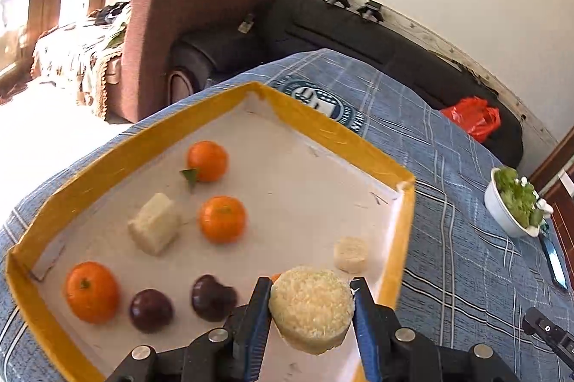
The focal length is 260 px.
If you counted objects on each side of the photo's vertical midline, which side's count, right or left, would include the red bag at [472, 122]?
Right

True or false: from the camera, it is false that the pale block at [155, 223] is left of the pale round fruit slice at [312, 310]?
False

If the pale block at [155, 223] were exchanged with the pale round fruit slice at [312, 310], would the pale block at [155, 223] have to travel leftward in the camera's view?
No

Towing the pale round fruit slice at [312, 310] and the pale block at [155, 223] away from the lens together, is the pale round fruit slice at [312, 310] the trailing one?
Yes

